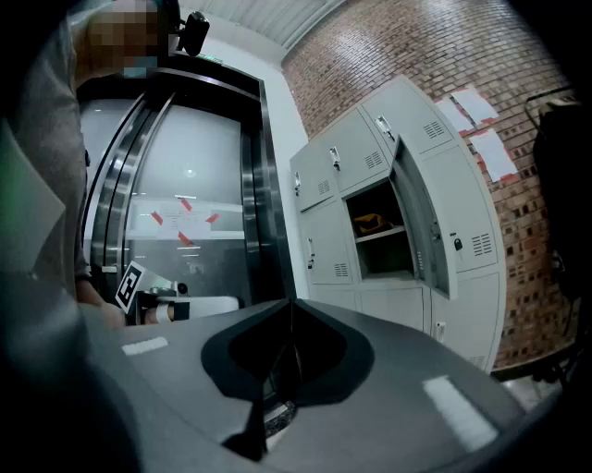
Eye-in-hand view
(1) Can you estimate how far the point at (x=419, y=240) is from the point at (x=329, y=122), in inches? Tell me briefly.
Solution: The estimated distance from the point at (x=419, y=240) to the point at (x=329, y=122) is 56.0 inches.
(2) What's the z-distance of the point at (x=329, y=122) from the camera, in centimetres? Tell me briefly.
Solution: The point at (x=329, y=122) is at a depth of 119.5 centimetres.
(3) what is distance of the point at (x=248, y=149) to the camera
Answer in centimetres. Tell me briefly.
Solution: Looking through the camera, the point at (x=248, y=149) is about 108.3 centimetres away.
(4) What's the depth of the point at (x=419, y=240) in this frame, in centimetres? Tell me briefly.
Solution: The point at (x=419, y=240) has a depth from the camera of 37.3 centimetres.
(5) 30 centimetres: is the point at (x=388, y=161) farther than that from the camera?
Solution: yes
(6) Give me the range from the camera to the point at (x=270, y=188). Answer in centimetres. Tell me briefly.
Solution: The depth of the point at (x=270, y=188) is 84.0 centimetres.
